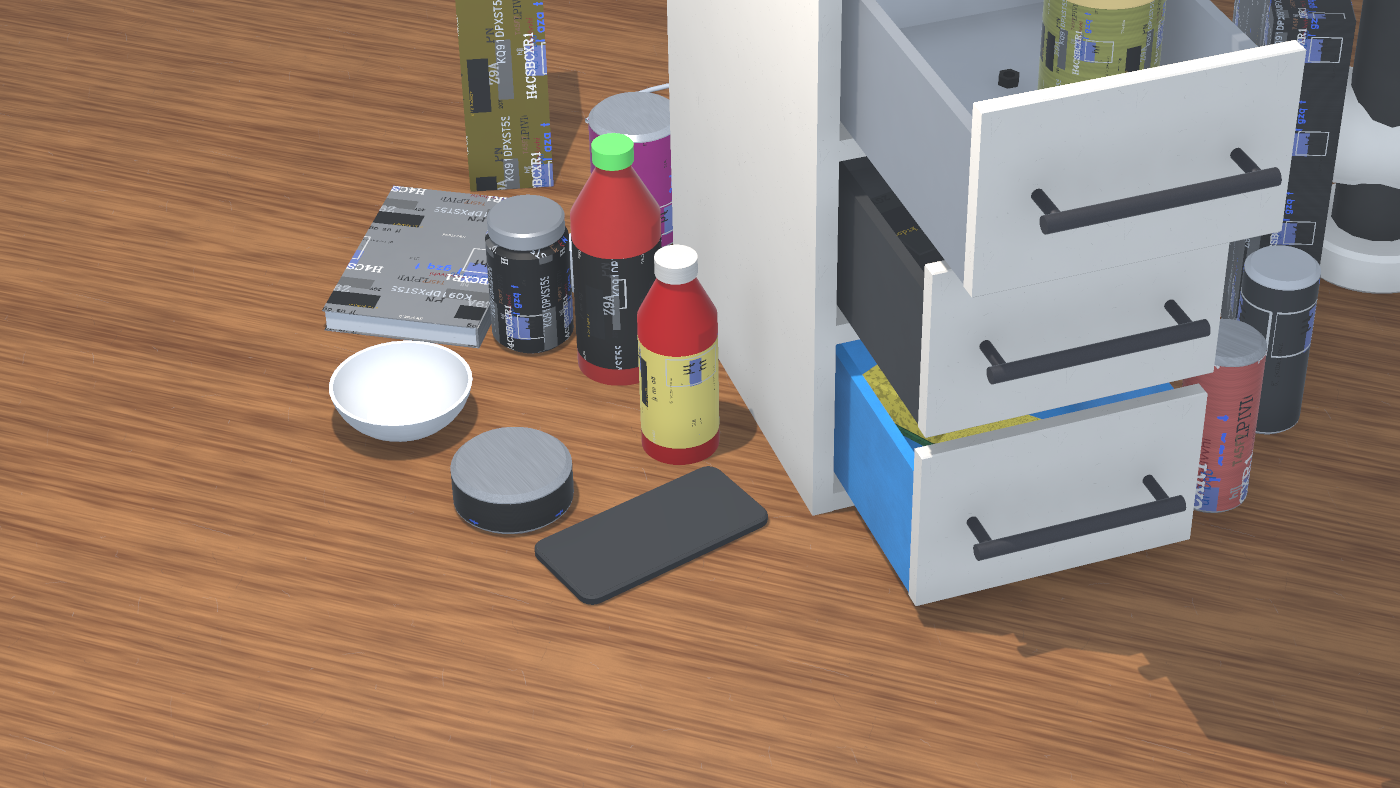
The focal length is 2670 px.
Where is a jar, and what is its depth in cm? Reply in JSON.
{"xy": [529, 274], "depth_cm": 197.1}
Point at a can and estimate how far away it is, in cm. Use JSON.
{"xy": [1283, 327], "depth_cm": 186.5}
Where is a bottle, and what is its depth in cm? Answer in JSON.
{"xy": [678, 362], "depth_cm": 185.5}
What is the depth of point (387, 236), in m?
2.119
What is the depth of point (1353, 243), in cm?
206.1
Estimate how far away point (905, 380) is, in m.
1.689
